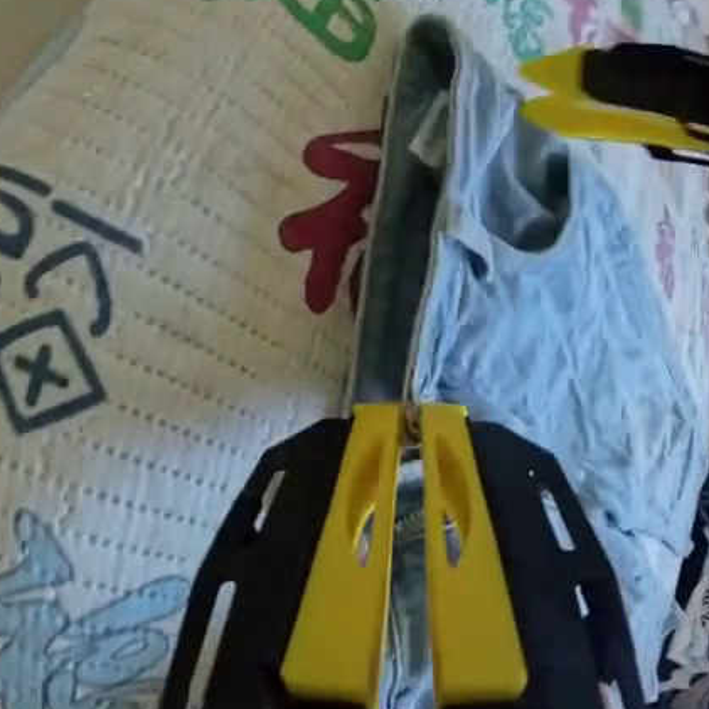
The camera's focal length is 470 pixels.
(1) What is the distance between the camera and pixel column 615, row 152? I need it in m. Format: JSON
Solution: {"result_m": 0.367}
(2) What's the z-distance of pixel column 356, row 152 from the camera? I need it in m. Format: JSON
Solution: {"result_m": 0.176}
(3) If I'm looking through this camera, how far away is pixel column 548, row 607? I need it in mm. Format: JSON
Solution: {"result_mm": 63}
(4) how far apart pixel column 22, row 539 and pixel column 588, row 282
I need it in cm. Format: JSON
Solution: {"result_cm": 32.3}
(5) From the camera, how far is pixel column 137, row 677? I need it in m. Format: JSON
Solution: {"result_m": 0.114}
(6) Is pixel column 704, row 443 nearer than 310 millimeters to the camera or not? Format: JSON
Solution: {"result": false}
